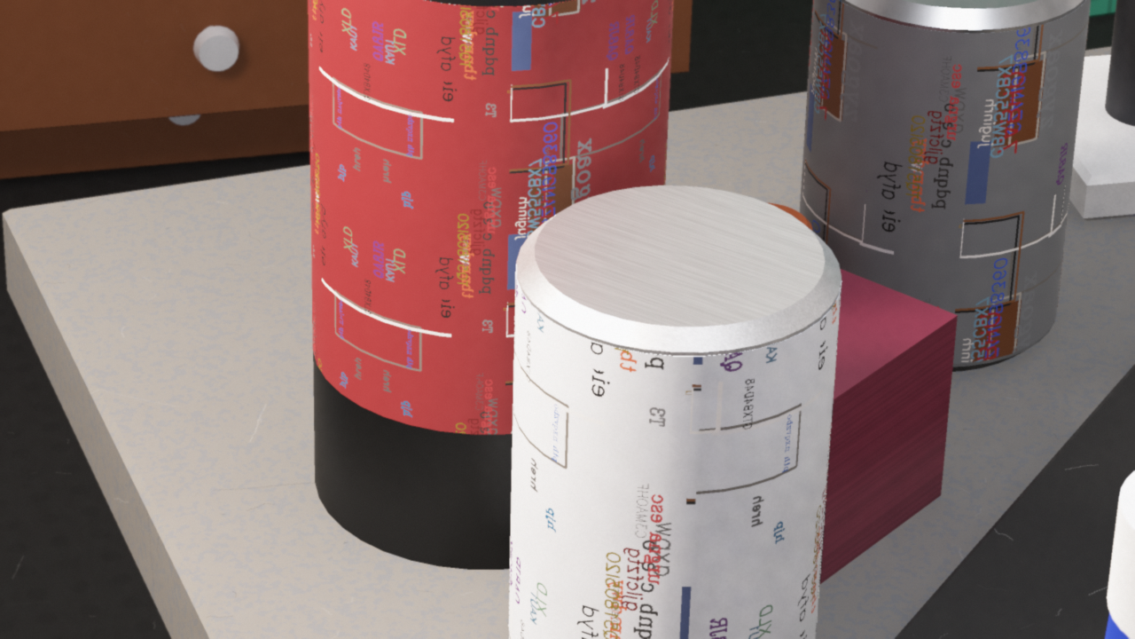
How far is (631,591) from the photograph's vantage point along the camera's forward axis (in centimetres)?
81.1

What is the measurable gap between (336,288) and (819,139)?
0.16 metres

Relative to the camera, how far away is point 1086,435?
93.1 centimetres

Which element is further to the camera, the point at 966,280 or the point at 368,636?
the point at 966,280

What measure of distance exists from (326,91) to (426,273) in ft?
0.16

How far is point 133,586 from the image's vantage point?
1.98 metres

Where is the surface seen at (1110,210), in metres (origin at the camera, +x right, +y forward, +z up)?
(0.161, 1.056, 0.032)

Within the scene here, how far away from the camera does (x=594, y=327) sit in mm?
783

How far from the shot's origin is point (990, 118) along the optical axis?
0.94 meters

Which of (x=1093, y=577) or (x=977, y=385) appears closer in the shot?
(x=1093, y=577)

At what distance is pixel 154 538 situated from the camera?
0.91m

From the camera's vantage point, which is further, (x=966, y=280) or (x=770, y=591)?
(x=966, y=280)

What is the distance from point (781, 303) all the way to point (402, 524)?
0.476ft

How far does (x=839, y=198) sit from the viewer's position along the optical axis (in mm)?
964

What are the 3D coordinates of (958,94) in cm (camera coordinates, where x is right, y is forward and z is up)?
(10.2, 93.3, 5.9)

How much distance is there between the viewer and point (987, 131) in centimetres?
93.9

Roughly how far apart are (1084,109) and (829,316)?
12.35 inches

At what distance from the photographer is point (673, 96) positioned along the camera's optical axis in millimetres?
2518

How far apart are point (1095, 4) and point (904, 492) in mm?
1778

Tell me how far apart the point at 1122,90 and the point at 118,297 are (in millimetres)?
310

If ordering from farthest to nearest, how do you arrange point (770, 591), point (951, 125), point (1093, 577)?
point (951, 125) > point (1093, 577) > point (770, 591)

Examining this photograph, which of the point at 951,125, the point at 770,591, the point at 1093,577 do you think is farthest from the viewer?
the point at 951,125

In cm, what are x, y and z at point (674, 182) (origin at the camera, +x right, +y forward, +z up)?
(3.2, 107.3, 4.1)
